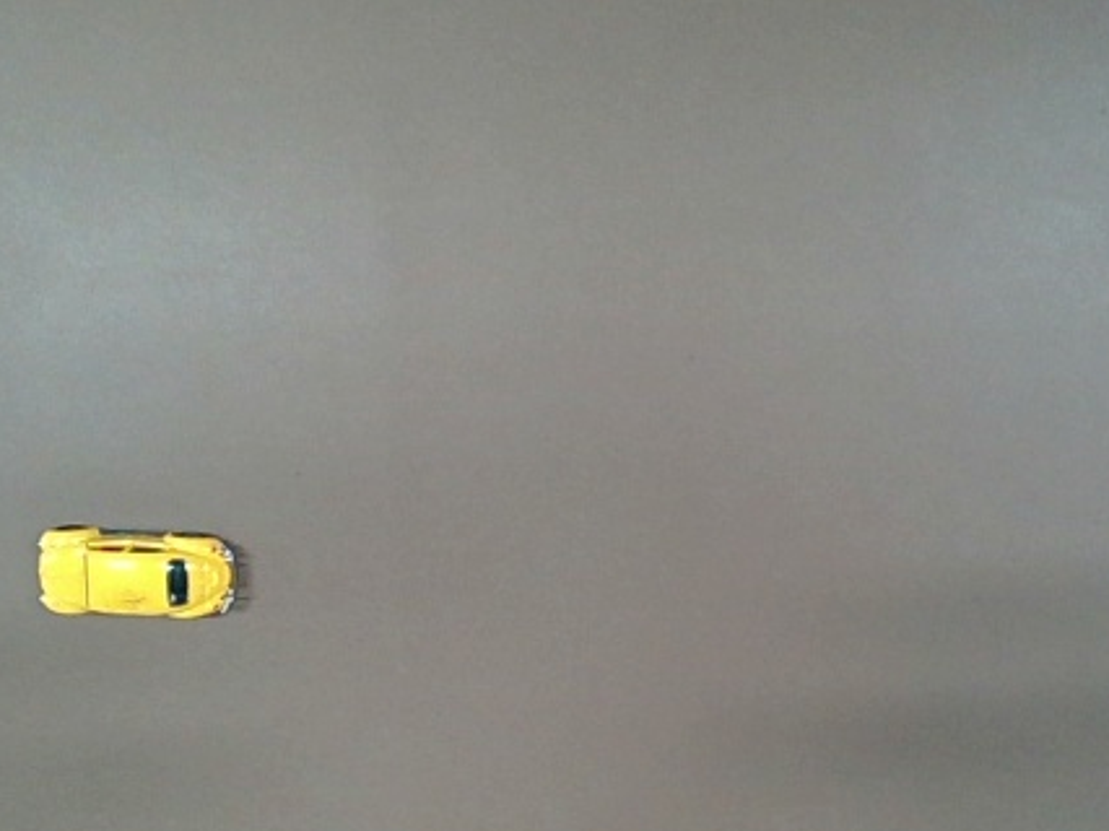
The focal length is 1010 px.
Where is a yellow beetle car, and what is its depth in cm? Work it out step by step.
Position in the image: (97, 570)
Edges: (39, 569), (236, 574)
Span in pixels = √((236 - 39)² + (574 - 569)²) = 197 px
Actual span ≈ 10.5 cm
Depth = focal length × actual span / span in pixels = 1010 × 10.5 / 197 = 53.8 cm
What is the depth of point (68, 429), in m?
0.556
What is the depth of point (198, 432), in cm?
55.4
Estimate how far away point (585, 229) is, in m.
0.528
